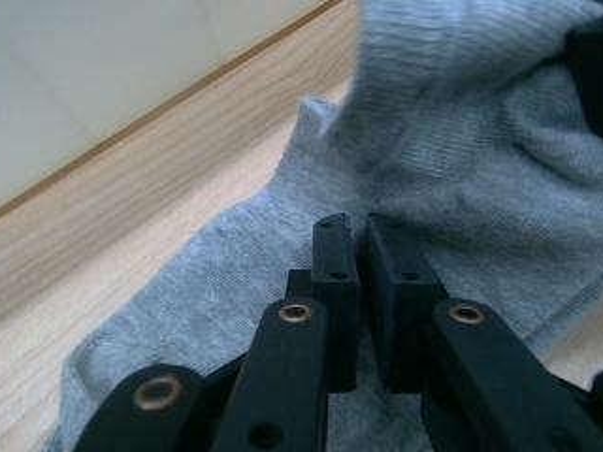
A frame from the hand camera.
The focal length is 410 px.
Distance of the spot at 522,121 from the lens?
Roughly 2.9 in from the viewpoint.

Distance of the spot at 262,279 from the lens?
Roughly 4.1 in from the viewpoint.

Distance of the spot at 436,296 from the lens?
Roughly 2.7 in from the viewpoint.

Distance of the spot at 74,375 from the lens?
Roughly 3.9 in from the viewpoint.

Distance of the spot at 55,319 from the lens?
Roughly 4.9 in from the viewpoint.

Distance of the spot at 80,189 from the lens?
Roughly 5.9 in from the viewpoint.

How far does the spot at 215,313 lie from the point of view of this shot?
The camera is 4.1 in from the spot at 215,313.

